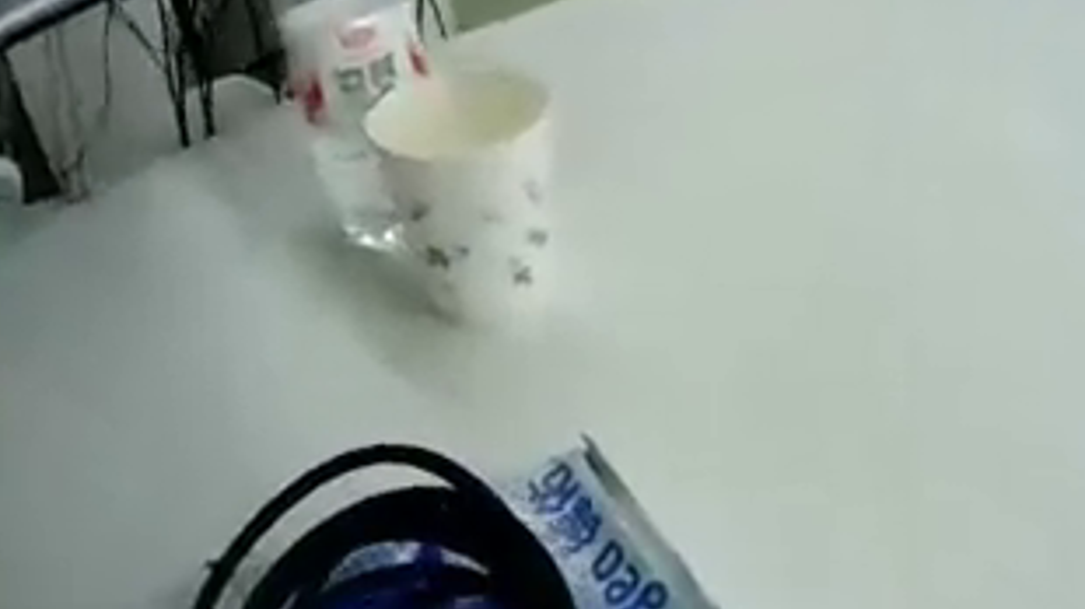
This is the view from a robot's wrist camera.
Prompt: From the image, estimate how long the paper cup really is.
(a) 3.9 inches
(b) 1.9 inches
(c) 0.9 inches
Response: a

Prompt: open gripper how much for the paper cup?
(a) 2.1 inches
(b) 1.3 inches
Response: a

